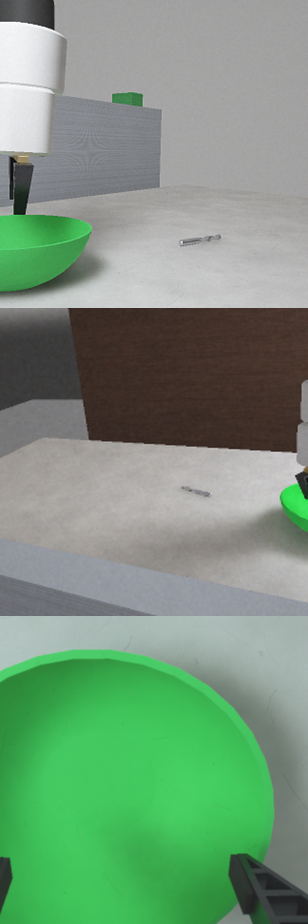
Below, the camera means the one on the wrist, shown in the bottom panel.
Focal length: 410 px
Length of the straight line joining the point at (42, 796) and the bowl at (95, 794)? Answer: 1.0 inches.
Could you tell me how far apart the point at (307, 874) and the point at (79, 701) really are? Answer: 6.2 inches.
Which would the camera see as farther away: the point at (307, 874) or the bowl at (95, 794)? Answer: The point at (307, 874).
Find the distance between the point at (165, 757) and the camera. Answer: 7.6 inches.
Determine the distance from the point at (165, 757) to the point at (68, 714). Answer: 2.0 inches.
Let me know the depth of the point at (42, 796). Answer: 7.7 inches.
